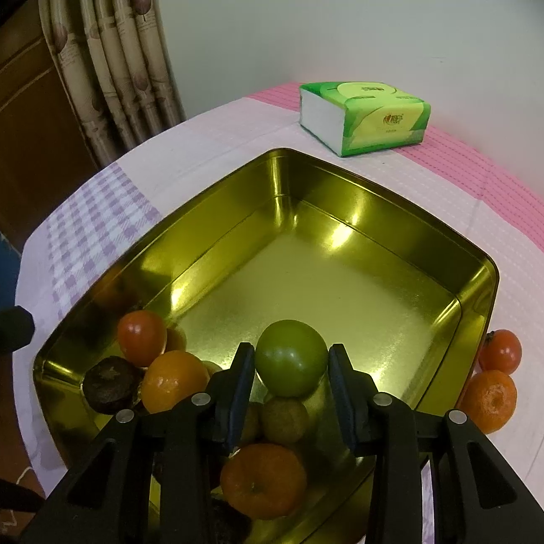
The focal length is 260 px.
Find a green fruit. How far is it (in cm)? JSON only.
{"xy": [291, 358], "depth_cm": 10.7}
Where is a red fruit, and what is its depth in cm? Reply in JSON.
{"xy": [500, 352], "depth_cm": 11.2}
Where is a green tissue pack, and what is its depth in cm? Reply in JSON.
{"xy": [366, 117], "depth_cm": 20.9}
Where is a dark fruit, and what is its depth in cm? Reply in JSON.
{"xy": [111, 383], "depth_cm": 10.8}
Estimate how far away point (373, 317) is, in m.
0.151
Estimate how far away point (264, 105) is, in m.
0.338
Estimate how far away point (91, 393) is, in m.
0.103
